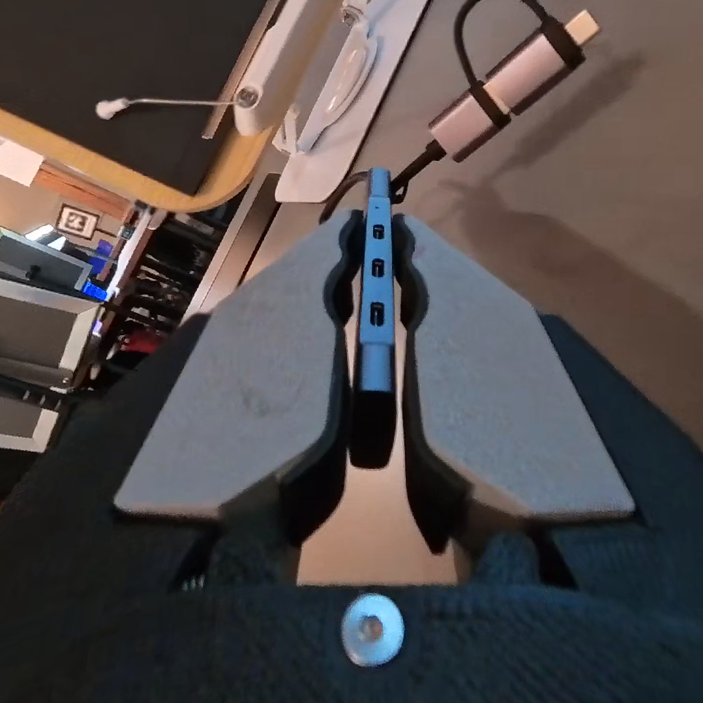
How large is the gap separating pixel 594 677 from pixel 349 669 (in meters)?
0.022

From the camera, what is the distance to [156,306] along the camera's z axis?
268.8 cm

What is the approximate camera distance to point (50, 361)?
2.488ft

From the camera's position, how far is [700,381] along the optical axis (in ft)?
0.408

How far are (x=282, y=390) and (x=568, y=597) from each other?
1.79 inches

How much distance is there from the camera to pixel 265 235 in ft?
1.660

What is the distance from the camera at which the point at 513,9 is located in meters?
0.249

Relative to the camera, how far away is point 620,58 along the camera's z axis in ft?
0.573

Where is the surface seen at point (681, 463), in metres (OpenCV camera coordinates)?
(0.044, 0.014, 0.071)

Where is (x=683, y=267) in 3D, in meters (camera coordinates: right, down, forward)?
(0.090, -0.024, 0.135)

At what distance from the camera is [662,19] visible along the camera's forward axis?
0.163 m

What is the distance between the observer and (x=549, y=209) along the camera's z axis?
7.24 inches

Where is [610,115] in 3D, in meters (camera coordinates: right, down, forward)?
(0.093, -0.086, 0.172)

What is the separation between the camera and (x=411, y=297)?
4.22 inches
